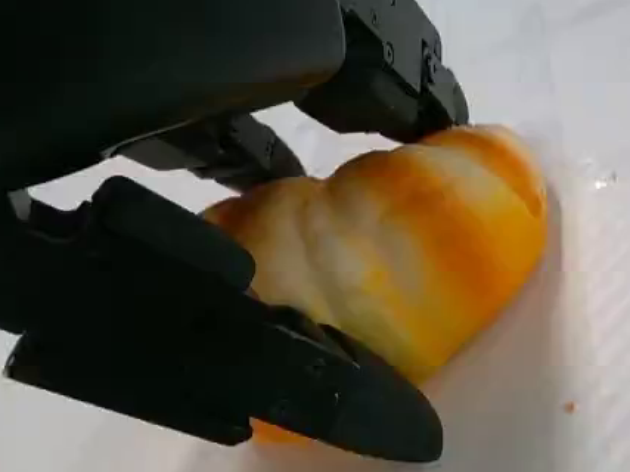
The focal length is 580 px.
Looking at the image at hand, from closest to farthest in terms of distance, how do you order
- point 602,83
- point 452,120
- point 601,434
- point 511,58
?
point 601,434 < point 452,120 < point 602,83 < point 511,58

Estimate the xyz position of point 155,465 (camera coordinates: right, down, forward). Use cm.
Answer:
(-4.5, 6.6, 16.9)

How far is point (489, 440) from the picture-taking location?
118 mm

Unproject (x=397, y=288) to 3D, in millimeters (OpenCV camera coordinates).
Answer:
(17, 11, 119)

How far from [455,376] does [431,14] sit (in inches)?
8.57

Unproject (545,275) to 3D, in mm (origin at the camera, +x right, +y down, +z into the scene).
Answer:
(56, 10, 138)

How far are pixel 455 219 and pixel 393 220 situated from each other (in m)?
0.013

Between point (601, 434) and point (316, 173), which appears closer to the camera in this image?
point (601, 434)

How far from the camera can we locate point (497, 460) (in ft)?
0.372

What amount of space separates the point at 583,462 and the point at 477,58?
0.569 feet

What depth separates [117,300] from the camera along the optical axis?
0.273ft

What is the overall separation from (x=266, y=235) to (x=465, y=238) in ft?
0.139

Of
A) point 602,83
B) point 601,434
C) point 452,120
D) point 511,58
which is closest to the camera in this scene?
point 601,434

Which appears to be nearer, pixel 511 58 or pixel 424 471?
pixel 424 471

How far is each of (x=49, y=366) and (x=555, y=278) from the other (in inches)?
4.27

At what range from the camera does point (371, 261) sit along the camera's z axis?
0.392 feet

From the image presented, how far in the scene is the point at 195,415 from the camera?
9.2 centimetres

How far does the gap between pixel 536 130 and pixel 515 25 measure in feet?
0.257

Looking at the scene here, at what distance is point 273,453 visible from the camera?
0.485 ft

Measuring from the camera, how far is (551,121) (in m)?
0.178

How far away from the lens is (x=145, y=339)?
0.086 metres

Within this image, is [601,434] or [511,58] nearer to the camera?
[601,434]

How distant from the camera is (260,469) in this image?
5.76 inches
